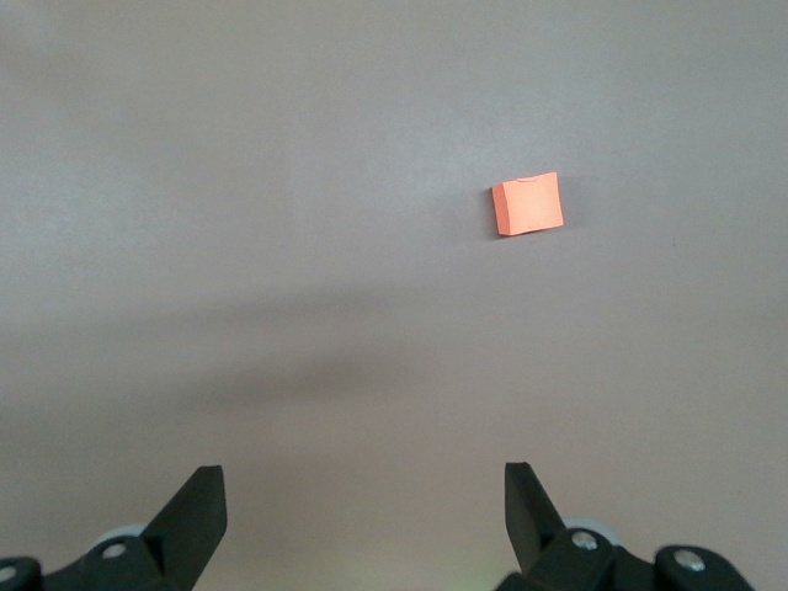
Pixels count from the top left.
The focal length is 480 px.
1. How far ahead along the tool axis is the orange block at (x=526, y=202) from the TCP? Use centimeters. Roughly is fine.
roughly 39 cm
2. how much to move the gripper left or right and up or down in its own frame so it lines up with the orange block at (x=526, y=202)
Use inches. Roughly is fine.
right 6 in / up 5 in
